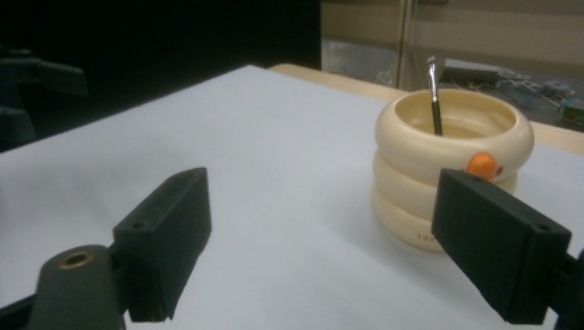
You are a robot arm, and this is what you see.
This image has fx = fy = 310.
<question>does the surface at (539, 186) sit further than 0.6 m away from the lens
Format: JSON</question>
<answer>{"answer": false}</answer>
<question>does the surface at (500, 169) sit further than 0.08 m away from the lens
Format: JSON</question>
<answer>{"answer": true}</answer>
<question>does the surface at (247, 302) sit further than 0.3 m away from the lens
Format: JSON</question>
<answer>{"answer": false}</answer>
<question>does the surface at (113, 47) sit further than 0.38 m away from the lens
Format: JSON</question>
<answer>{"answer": true}</answer>
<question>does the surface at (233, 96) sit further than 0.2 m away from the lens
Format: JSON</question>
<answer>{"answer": true}</answer>
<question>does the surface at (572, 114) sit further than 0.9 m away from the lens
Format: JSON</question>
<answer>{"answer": true}</answer>
